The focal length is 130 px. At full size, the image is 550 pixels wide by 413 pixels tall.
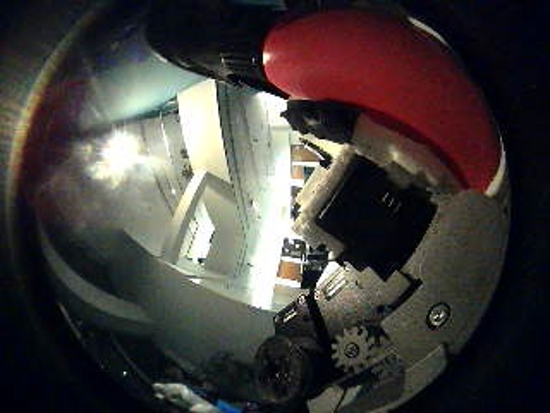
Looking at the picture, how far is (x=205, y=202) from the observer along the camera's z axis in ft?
13.637

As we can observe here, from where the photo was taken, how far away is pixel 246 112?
3560 millimetres

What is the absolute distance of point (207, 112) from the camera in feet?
8.329

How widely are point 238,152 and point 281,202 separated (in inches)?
139.69

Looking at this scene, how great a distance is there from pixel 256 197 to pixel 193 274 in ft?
11.118

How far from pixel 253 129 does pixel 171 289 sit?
504.7 cm

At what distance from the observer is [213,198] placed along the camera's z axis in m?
3.966

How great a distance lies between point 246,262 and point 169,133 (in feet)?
18.056

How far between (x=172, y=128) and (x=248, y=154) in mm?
2939

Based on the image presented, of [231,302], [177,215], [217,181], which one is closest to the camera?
[231,302]

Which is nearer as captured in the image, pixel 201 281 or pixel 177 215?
pixel 201 281

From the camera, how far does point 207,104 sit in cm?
240.4

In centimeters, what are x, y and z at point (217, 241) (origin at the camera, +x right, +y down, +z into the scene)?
(-199.2, 136.2, 431.6)

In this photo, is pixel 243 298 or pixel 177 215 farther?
pixel 177 215

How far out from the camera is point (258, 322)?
150.6 cm

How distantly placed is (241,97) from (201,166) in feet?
7.916

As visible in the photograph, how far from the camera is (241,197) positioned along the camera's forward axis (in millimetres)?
4068

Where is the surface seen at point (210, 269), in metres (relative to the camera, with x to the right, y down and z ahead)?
(-2.163, 2.262, 3.919)

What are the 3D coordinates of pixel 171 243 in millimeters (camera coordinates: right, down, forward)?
(-2482, 971, 2564)

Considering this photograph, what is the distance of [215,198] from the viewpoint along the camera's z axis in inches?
155.25

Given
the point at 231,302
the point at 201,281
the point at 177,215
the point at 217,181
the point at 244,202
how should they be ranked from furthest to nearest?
the point at 244,202, the point at 217,181, the point at 177,215, the point at 201,281, the point at 231,302

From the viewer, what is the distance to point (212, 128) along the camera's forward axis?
276.3 cm

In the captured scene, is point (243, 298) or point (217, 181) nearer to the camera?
point (243, 298)
